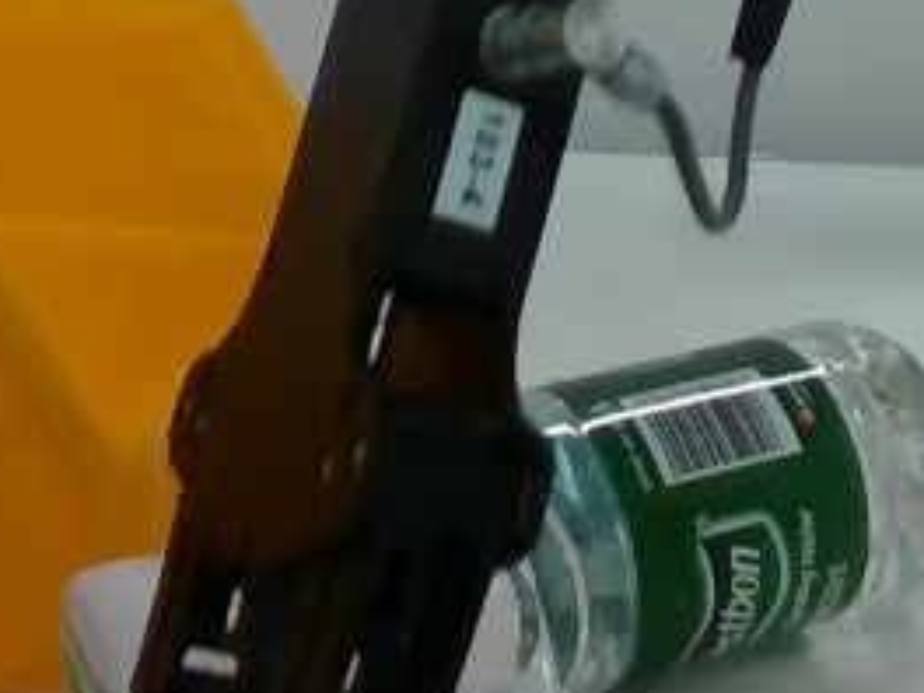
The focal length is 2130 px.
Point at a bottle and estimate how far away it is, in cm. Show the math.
Pixel: (722, 526)
Opposite edges: (651, 366), (723, 654)
Size in the image = √((723 - 651)² + (654 - 366)²) = 297 px
Actual size ≈ 5.7 cm
Distance = focal length × actual size / size in the image = 2130 × 5.7 / 297 = 40.9 cm
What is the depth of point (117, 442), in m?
0.399
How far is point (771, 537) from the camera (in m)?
0.403
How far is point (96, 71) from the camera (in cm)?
52.0
